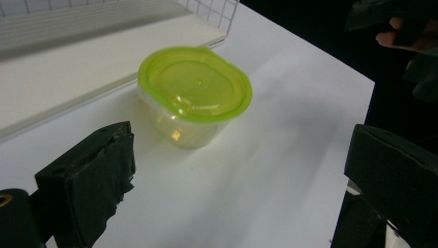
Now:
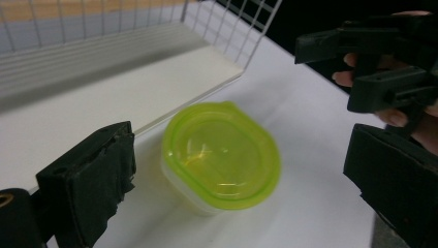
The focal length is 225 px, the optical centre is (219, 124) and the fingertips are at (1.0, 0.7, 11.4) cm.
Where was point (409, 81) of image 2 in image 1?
out of view
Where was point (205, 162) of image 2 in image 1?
[181, 92]
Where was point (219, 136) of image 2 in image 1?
[195, 74]
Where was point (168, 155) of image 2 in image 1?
[145, 84]
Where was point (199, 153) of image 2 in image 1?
[176, 85]
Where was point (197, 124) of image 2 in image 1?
[173, 64]
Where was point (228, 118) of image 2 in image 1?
[202, 59]
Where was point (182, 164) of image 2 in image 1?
[158, 91]
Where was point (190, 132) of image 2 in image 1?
[166, 70]
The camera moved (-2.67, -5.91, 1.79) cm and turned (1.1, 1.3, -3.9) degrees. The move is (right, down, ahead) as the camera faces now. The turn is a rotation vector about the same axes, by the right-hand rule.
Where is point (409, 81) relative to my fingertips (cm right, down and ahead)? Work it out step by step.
Same point in image 1: out of view, so can't triangulate
Depth ≈ 13.0 cm
Right of the camera = (x − centre x) × depth / focal length = (409 − 219) × 13.0 / 225 = 11.0 cm
Down from the camera = (y − centre y) × depth / focal length = (81 − 124) × 13.0 / 225 = -2.5 cm
Offset = (right, down, depth) − fingertips = (11.0, -2.5, 13.0) − (1.0, 0.7, 11.4) = (10.0, -3.2, 1.6) cm
Between the fingers? no
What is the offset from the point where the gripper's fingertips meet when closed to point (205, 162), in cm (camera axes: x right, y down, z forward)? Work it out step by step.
Same point in image 1: (181, 92)
Lens distortion: small
Without the rotation = (181, 92) rotated by (-1.1, -1.3, 3.9) degrees = (178, 94)
Shift in y = 94 − 162 = -68 px
Pixels from centre = 94 − 124 = -30 px
Depth = (focal length × move down − pixels from centre × move ahead) / shift = (225 × (-5.91) − (-30) × 1.79) / (-68) = (-1329.75 − (-53.7)) / (-68) = -1276.05 / (-68) = 18.8 cm
Right of the camera = (x − centre x) × depth / focal length = (205 − 219) × 18.8 / 225 = -1.2 cm
Down from the camera = (y − centre y) × depth / focal length = (162 − 124) × 18.8 / 225 = 3.2 cm
Offset = (right, down, depth) − fingertips = (-1.2, 3.2, 18.8) − (1.0, 0.7, 11.4) = (-2.2, 2.5, 7.4) cm
Between the fingers? no
